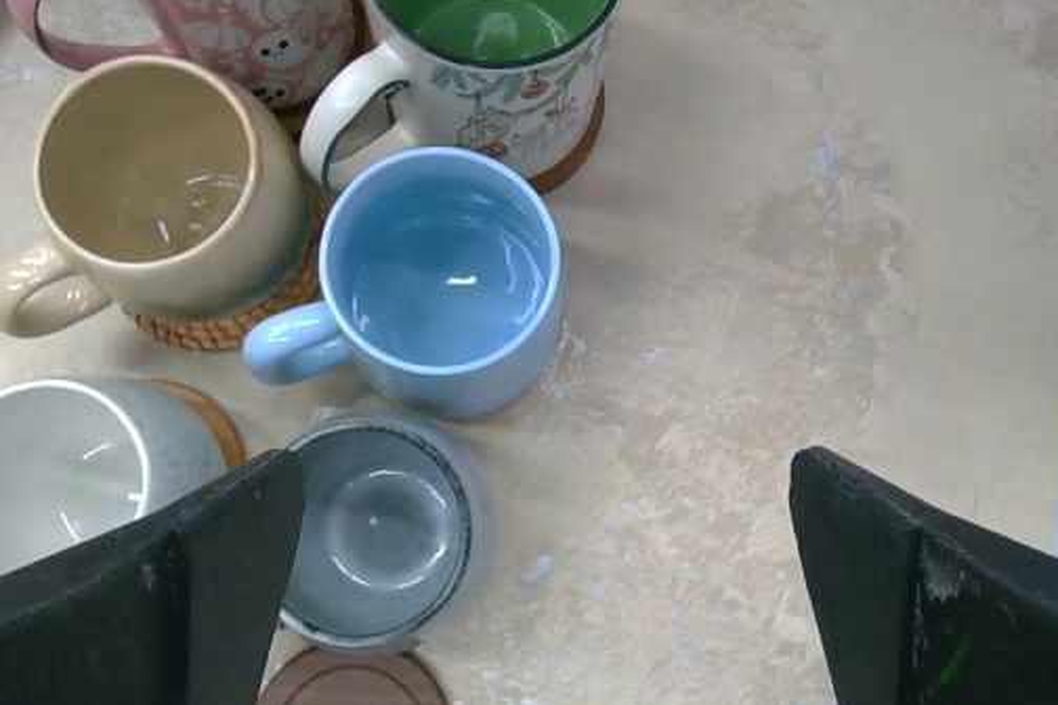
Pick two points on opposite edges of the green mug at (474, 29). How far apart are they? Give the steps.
True size ≈ 9.0 cm
Edge pixels: (367, 6), (603, 57)
Size in the image = √((603 − 367)² + (57 − 6)²) = 241 px
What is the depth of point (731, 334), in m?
0.412
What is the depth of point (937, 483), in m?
0.408
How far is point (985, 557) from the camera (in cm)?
9.2
